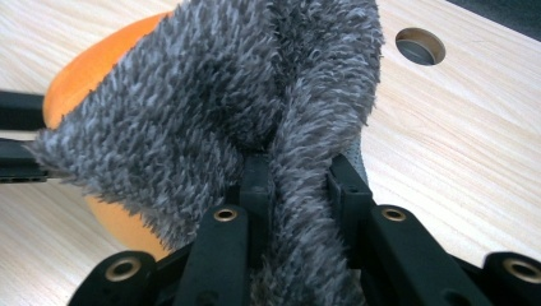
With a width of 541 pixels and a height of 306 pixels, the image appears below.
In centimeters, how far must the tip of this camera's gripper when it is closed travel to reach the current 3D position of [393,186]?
12.6

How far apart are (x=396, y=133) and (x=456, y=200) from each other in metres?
0.066

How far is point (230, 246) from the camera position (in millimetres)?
60

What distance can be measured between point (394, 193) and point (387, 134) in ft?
0.162

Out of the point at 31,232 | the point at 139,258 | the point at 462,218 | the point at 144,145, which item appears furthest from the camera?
the point at 462,218

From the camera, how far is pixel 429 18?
0.287 meters

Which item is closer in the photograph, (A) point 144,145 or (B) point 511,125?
(A) point 144,145

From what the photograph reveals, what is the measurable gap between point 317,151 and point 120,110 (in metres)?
0.061

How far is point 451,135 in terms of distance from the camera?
22.8 centimetres

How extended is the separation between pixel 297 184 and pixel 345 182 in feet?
0.047

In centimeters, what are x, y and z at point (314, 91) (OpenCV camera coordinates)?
(1.5, -2.1, 9.2)

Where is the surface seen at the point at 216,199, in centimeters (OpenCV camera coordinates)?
(-2.0, 1.7, 10.3)

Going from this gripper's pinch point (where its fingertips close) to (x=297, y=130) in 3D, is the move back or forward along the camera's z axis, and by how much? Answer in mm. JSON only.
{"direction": "back", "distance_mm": 21}

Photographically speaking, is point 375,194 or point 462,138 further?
point 462,138

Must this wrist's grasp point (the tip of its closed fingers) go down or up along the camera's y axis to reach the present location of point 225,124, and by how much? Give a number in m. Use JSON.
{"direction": "up", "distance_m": 0.019}

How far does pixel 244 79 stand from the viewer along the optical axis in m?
0.092

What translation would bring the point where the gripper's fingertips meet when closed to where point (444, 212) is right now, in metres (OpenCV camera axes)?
(0.119, 0.034, 0.088)

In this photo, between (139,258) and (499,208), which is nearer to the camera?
(139,258)

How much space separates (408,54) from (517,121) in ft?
0.359

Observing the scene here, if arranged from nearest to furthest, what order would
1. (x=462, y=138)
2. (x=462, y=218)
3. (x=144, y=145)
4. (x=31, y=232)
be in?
(x=144, y=145), (x=31, y=232), (x=462, y=218), (x=462, y=138)

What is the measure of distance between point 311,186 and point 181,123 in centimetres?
4.6

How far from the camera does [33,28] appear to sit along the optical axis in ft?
0.804

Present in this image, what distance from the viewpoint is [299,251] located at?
7.6 centimetres

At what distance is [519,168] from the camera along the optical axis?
0.220m

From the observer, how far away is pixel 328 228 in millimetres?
78

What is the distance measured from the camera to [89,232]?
0.178 metres

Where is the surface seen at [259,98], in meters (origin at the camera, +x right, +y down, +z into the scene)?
(-0.003, -0.019, 0.095)
